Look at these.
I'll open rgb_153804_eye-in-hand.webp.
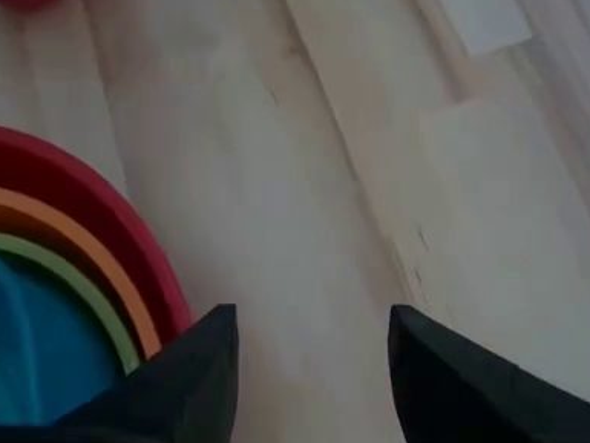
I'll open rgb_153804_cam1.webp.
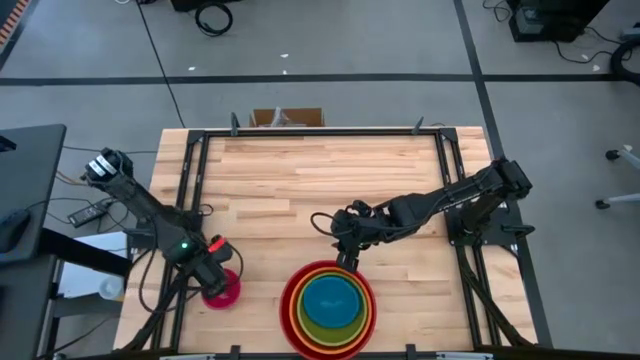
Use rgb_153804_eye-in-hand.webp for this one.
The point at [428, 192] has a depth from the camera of 297 millimeters.
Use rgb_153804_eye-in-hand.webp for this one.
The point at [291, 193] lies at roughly 302 millimeters from the camera.
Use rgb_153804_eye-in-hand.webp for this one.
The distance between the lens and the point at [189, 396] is 65 millimeters.
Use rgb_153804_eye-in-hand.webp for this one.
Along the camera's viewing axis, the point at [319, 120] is 316 millimeters out.
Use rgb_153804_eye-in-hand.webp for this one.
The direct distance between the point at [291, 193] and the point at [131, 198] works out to 101 millimeters.
